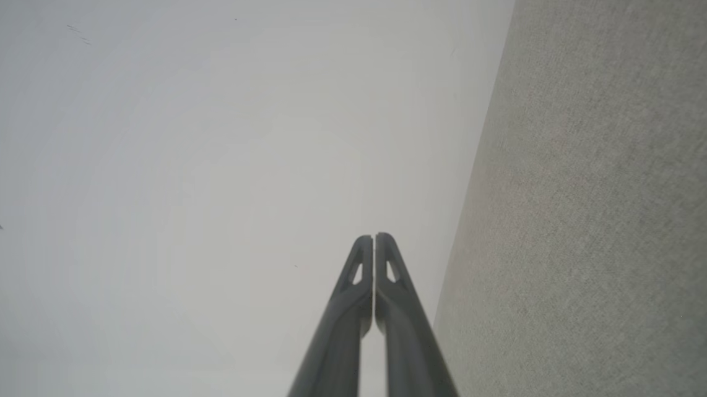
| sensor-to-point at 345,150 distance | 55.0 cm. |
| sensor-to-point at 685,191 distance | 12.2 cm. |
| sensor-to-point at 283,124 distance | 53.2 cm. |
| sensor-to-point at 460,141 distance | 54.5 cm. |
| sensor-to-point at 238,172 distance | 57.3 cm. |
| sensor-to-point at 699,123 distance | 11.5 cm. |
